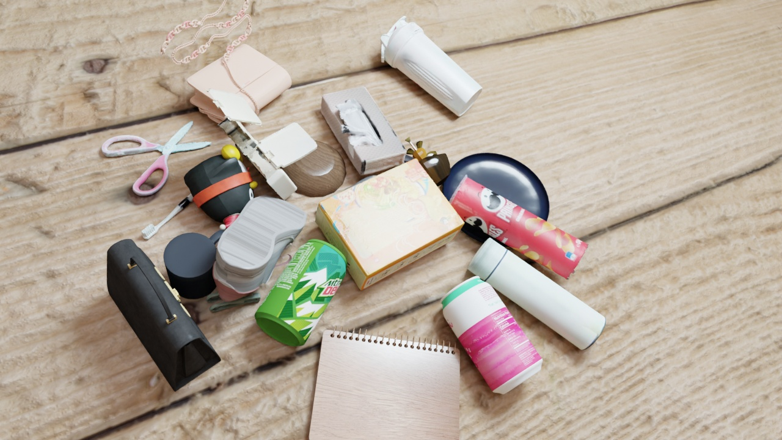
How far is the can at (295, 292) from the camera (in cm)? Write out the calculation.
Opposite edges: (333, 246), (272, 338)
Physical span across the line of sight ≈ 16.3 cm
Apparent span = sqrt((333 - 272)^2 + (338 - 246)^2) = 110 px
Focal length ≈ 560 px
Depth = focal length * physical span / apparent span = 560 * 16.3 / 110 = 83.0 cm
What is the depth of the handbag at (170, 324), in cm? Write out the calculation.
Opposite edges: (112, 245), (198, 375)
Physical span across the line of sight ≈ 20.0 cm
Apparent span = sqrt((198 - 112)^2 + (375 - 245)^2) = 156 px
Depth = focal length * physical span / apparent span = 560 * 20.0 / 156 = 71.8 cm
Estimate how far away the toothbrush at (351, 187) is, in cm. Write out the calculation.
Opposite edges: (318, 205), (389, 168)
Physical span across the line of sight ≈ 14.0 cm
Apparent span = sqrt((389 - 318)^2 + (205 - 168)^2) = 80 px
Depth = focal length * physical span / apparent span = 560 * 14.0 / 80 = 98.0 cm
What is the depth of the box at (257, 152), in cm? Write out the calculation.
Opposite edges: (208, 90), (297, 188)
Physical span across the line of sight ≈ 20.6 cm
Apparent span = sqrt((297 - 208)^2 + (188 - 90)^2) = 132 px
Depth = focal length * physical span / apparent span = 560 * 20.6 / 132 = 87.4 cm
